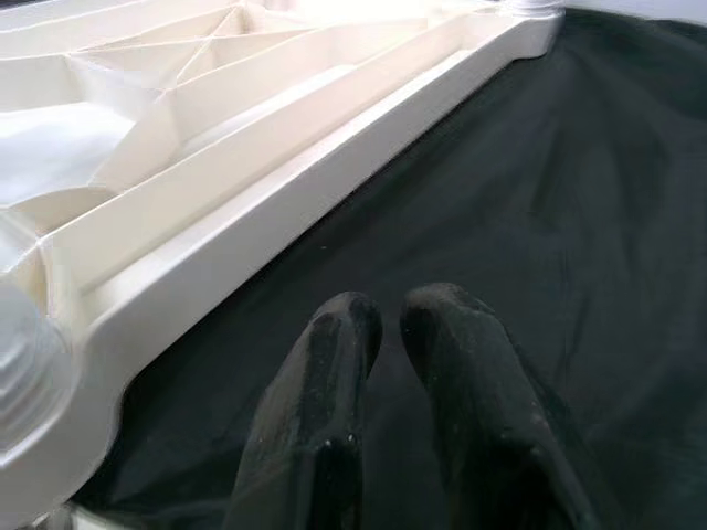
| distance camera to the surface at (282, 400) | 6.5 centimetres |
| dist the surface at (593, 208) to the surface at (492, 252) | 6.2 centimetres |
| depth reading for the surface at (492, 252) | 19.1 centimetres |
